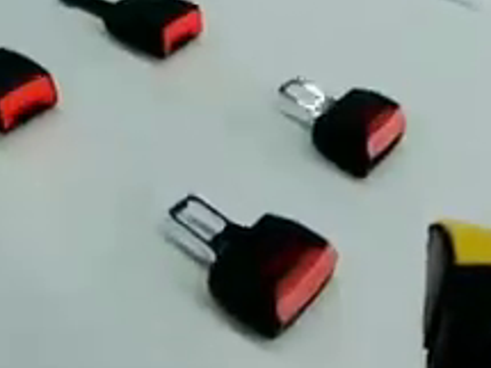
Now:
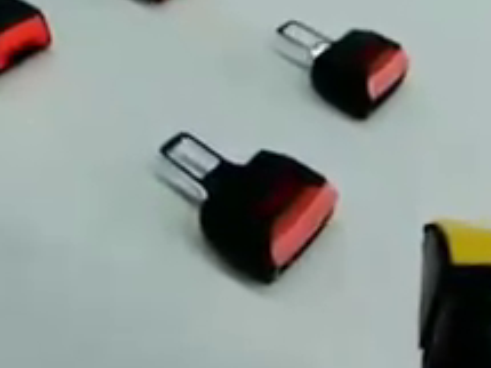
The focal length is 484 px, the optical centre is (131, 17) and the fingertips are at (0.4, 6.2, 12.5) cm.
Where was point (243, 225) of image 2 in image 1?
[248, 285]
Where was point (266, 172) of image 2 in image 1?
[271, 236]
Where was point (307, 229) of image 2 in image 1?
[309, 289]
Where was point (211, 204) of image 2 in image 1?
[219, 265]
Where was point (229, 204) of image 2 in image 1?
[236, 265]
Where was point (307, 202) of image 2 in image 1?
[309, 263]
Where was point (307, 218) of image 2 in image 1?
[309, 278]
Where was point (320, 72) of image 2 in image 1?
[321, 131]
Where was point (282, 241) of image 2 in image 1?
[285, 300]
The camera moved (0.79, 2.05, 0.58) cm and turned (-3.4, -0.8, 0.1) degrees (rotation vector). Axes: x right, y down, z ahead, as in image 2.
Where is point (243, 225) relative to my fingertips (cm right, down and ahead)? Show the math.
Match in image 1: (248, 285)
Lens distortion: too large to triangulate
Depth ≈ 17.7 cm
Right of the camera ≈ 4.5 cm
Down from the camera ≈ 8.3 cm
From the fingertips = (right, down, depth) - fingertips = (4.5, 8.3, 17.7) - (0.4, 6.2, 12.5) = (4.1, 2.1, 5.2) cm
Would closing now pinch that exact spot? no
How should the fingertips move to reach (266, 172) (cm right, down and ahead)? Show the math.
Match in image 1: (271, 236)
Lens distortion: too large to triangulate
Depth ≈ 19.4 cm
Right of the camera ≈ 5.8 cm
Down from the camera ≈ 6.7 cm
From the fingertips = (right, down, depth) - fingertips = (5.8, 6.7, 19.4) - (0.4, 6.2, 12.5) = (5.4, 0.5, 6.9) cm
Would closing now pinch that exact spot? no
